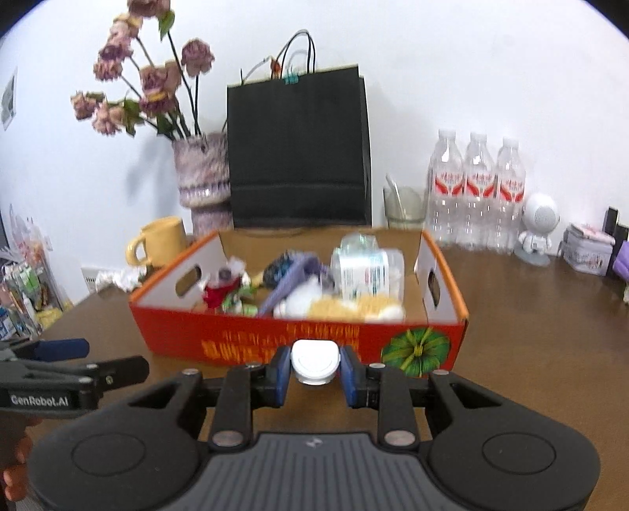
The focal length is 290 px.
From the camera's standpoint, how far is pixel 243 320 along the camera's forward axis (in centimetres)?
23.8

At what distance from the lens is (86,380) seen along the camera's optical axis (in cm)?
11.5

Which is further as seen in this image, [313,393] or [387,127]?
[387,127]

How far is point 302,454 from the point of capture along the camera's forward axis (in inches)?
2.02

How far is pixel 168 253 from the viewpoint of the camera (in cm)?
52.1

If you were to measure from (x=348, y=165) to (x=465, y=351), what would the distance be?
12.70 inches

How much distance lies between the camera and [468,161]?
441 millimetres

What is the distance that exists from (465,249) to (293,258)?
1.135 ft

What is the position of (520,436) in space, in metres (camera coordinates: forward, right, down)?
(0.047, 0.047, 0.035)

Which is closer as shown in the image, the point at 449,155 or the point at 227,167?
the point at 449,155

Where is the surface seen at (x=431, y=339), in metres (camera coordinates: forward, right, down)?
(0.217, 0.092, 0.045)

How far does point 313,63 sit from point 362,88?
0.157 metres

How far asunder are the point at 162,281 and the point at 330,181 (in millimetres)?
299

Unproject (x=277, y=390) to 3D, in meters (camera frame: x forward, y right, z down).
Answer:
(0.090, -0.012, 0.035)

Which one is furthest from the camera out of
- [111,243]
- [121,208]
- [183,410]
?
[111,243]

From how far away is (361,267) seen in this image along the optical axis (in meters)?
0.326

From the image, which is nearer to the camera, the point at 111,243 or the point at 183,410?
the point at 183,410

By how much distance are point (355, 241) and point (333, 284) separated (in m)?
0.087

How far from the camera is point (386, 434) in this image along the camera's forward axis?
5.8 cm

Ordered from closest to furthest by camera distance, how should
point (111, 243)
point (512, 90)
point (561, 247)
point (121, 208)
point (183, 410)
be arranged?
point (183, 410)
point (512, 90)
point (561, 247)
point (121, 208)
point (111, 243)

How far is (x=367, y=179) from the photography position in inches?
18.28

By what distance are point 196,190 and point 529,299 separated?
61.5 cm

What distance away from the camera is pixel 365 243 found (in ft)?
1.279
